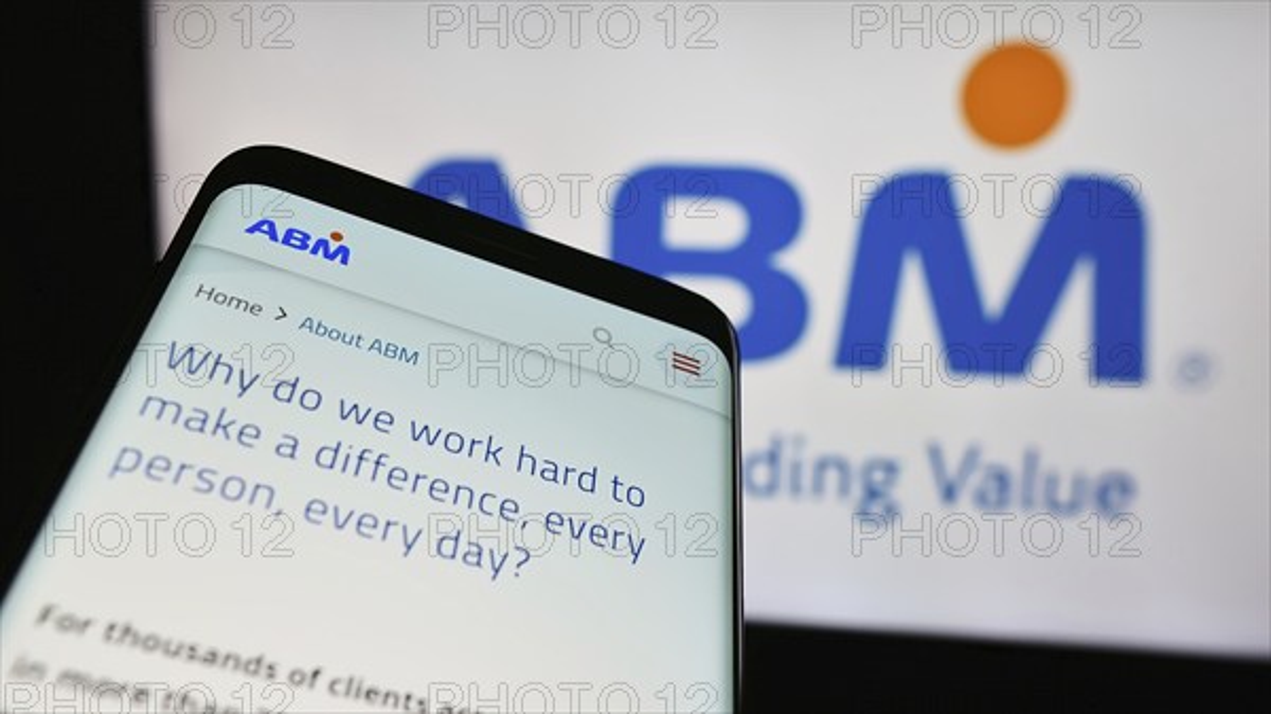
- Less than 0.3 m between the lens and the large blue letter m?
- Nope.
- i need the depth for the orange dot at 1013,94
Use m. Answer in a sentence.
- Its depth is about 0.540 m.
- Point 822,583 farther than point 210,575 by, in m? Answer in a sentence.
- It's 0.190 m deeper.
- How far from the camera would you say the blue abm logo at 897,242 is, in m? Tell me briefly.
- Somewhere near 0.550 m.
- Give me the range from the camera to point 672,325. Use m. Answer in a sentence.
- The depth is 0.422 m.
